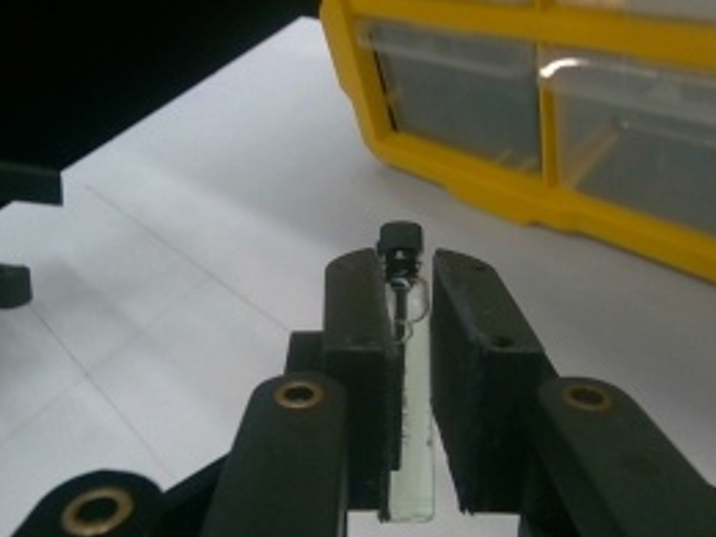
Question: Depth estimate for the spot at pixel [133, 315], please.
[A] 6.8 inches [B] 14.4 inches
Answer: B

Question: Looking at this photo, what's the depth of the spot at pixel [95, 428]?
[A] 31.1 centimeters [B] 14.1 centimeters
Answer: A

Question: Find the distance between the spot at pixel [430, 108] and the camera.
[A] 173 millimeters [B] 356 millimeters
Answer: B

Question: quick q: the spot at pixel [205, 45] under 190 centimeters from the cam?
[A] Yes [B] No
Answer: A

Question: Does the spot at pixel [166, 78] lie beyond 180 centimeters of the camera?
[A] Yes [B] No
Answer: B

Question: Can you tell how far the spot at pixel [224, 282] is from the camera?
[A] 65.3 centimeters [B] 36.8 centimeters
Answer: B

